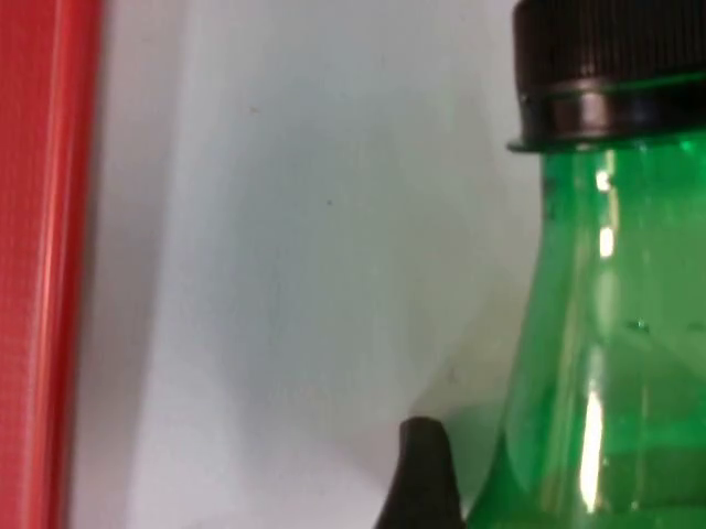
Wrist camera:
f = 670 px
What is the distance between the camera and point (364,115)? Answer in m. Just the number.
0.110

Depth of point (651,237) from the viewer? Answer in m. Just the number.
0.096

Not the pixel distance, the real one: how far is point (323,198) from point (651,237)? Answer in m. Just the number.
0.051

